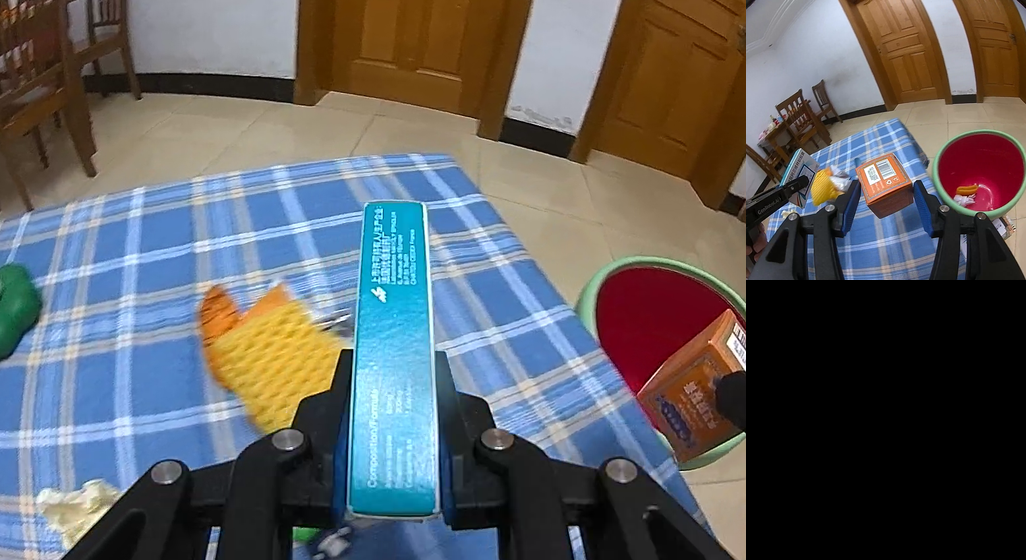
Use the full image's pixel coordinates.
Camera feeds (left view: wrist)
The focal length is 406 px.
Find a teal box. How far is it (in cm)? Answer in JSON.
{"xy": [393, 351], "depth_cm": 9.1}
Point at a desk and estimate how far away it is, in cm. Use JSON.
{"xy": [140, 285], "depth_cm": 27.1}
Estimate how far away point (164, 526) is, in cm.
4.8
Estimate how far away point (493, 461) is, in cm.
7.1
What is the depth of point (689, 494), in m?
0.188
